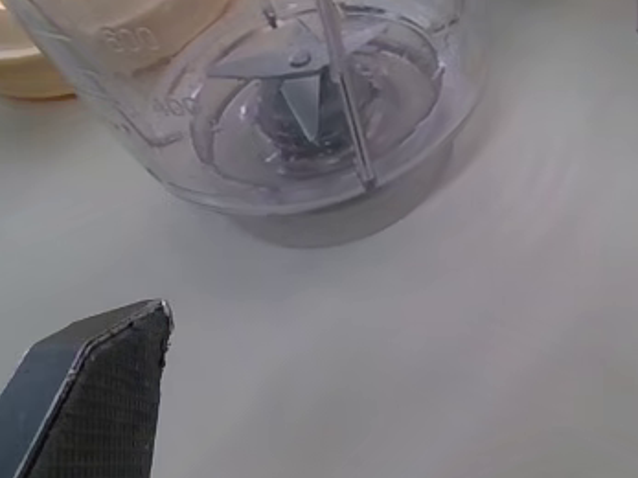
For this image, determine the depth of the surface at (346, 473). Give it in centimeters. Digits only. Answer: 14.7
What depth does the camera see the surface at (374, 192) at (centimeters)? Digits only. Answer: 20.0
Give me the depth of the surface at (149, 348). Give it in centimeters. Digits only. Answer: 9.0
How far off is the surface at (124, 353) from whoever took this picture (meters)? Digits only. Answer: 0.082
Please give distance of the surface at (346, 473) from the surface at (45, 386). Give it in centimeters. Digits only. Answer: 9.0
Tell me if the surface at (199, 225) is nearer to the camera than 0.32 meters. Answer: Yes
